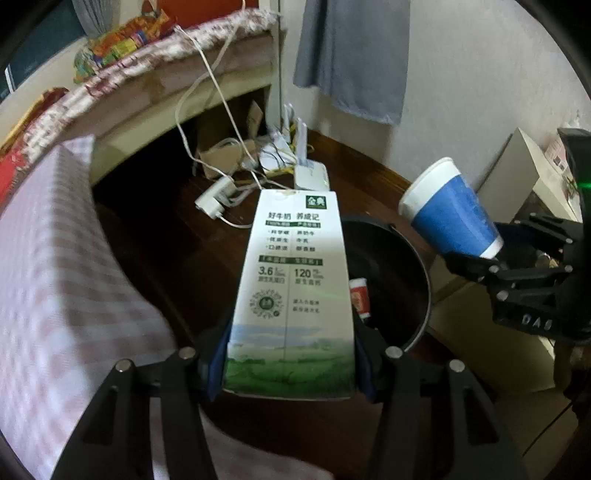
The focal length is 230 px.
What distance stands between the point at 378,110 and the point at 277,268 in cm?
45.2

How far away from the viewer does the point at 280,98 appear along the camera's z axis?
0.731m

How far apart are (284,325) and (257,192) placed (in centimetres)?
66.6

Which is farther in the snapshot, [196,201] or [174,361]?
[196,201]

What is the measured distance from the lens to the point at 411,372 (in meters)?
0.060

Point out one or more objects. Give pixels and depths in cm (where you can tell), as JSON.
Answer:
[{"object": "round black trash bin", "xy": [417, 258], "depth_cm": 31.5}, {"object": "white router", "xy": [310, 175], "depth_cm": 69.4}, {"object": "grey cloth", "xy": [351, 55]}, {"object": "power strip", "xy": [216, 195], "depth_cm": 64.3}, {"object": "cup", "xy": [452, 216], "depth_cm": 13.0}, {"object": "pink checked cloth", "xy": [55, 277]}]

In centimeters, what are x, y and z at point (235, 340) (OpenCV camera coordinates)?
(-2.2, 3.7, 8.6)

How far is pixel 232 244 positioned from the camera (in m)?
0.620

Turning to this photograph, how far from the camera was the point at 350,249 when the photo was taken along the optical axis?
0.416 metres

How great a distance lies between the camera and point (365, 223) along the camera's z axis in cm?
35.4

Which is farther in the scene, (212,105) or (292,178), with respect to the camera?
(292,178)

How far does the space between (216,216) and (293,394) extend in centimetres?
62.8

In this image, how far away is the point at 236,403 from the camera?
41.6 cm

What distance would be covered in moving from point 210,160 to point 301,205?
660 millimetres

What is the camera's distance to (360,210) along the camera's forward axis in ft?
2.227

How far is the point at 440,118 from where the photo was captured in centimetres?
41.9

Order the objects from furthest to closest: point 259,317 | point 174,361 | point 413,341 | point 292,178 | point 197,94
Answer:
point 292,178 > point 197,94 > point 413,341 > point 259,317 > point 174,361

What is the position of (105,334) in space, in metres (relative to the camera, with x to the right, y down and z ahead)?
(-0.123, 0.056, 0.108)
